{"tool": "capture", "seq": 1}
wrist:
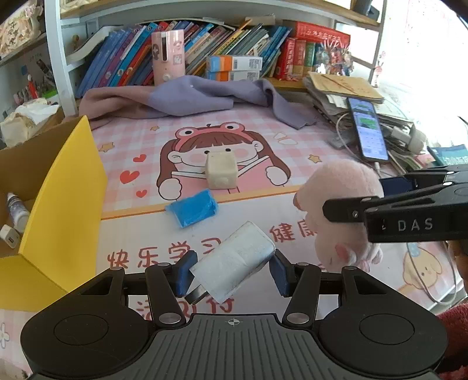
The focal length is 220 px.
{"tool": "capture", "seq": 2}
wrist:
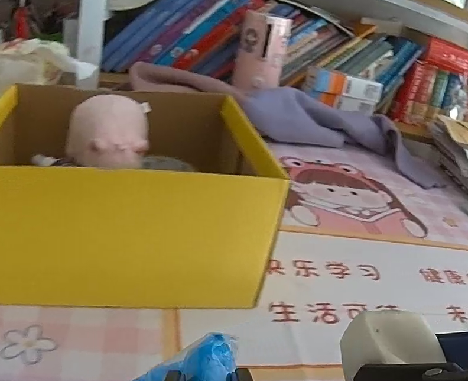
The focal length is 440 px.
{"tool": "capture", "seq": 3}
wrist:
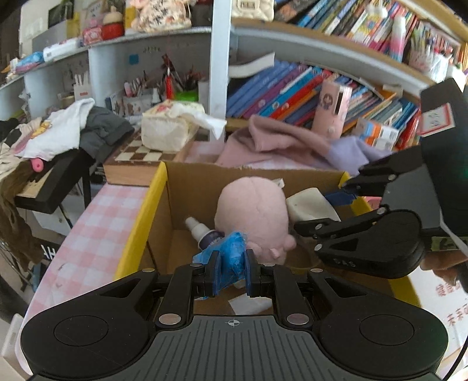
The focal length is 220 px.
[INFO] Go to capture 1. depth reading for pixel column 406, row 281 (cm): 20.9
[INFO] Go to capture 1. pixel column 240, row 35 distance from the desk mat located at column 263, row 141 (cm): 36.5
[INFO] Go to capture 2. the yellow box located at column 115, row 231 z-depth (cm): 29.0
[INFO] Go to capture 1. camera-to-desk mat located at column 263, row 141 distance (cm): 40.5
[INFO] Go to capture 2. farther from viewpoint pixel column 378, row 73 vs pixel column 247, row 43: pixel column 378, row 73
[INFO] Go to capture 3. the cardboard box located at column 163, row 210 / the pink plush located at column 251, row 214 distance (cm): 11.0
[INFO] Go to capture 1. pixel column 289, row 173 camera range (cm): 34.1
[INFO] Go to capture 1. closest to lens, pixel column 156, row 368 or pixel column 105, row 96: pixel column 156, row 368
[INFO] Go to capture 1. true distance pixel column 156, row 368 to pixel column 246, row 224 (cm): 10.1
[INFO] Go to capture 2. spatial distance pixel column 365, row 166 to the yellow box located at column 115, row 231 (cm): 53.4
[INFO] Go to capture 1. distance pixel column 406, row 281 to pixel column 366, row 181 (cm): 17.8
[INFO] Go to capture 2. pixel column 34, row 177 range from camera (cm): 25.8
